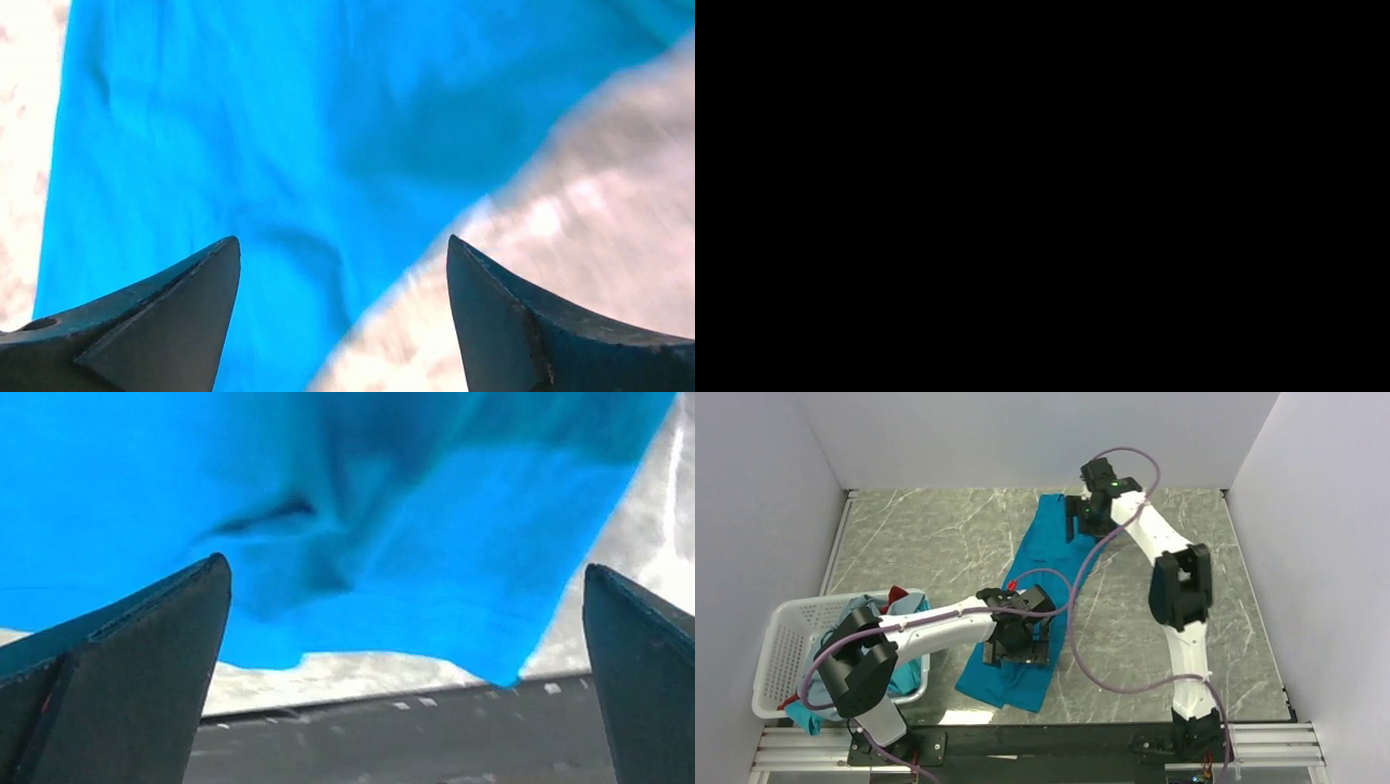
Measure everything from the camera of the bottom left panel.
How far apart are the jaw tips and the dark rail at [401, 765]? Use cm. Roughly is fine. 17
